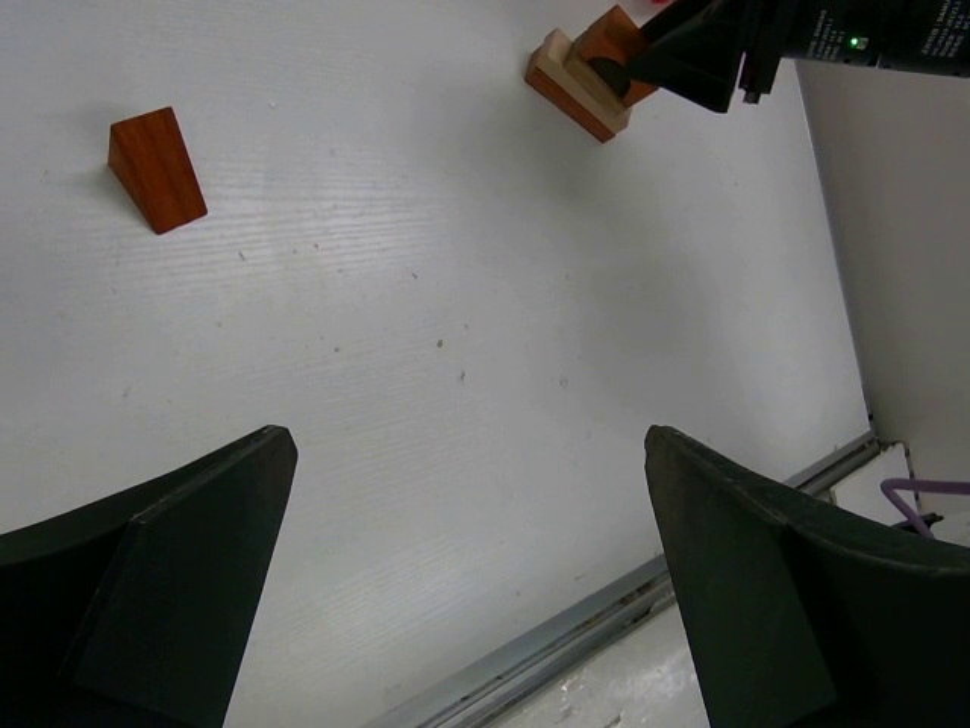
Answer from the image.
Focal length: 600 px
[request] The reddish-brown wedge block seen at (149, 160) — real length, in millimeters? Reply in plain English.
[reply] Roughly 56 mm.
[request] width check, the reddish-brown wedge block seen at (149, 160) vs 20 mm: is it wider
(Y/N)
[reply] Y
